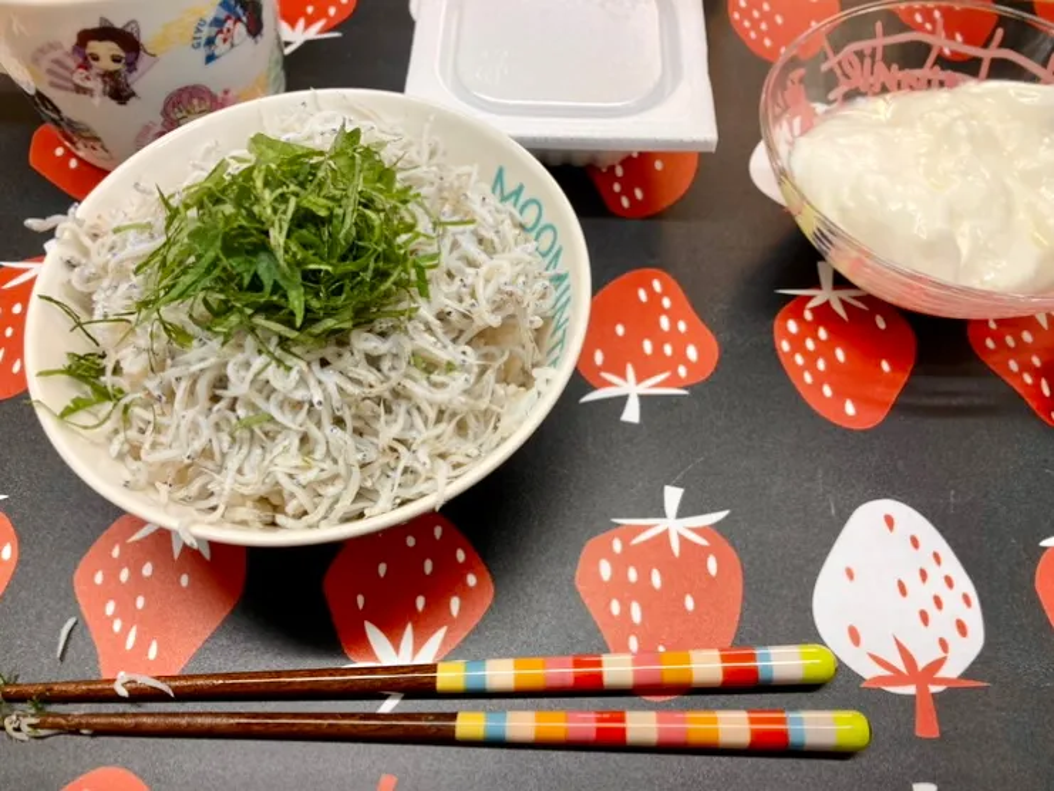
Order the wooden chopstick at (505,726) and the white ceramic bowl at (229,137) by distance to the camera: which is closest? the wooden chopstick
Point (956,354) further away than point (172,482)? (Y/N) Y
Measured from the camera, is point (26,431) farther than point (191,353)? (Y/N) Y
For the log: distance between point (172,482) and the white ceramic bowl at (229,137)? 4.2 in
